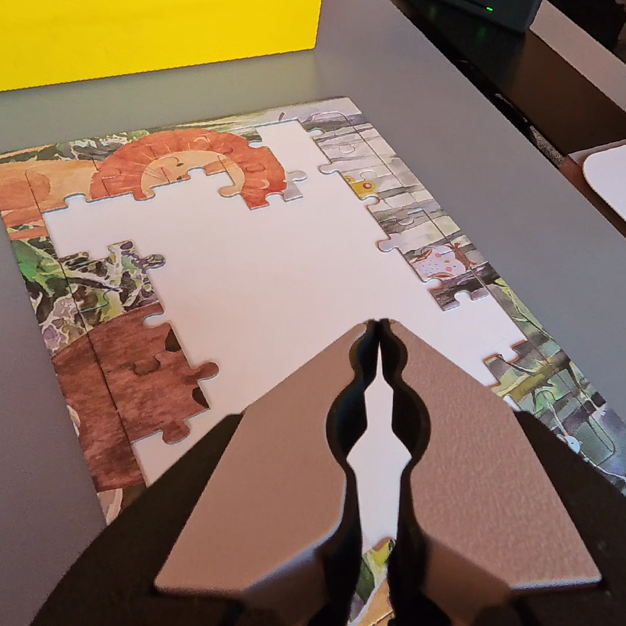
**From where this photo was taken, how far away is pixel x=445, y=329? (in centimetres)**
Somewhere near 23.0 centimetres.

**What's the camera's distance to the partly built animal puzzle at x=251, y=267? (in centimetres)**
The depth is 24.8 centimetres.

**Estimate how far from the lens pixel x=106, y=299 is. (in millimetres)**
231 millimetres.

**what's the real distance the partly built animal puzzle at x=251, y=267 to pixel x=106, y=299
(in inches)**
Straight line: 2.6 inches.

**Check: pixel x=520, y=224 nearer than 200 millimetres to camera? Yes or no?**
no

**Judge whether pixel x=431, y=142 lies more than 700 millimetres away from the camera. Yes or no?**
no

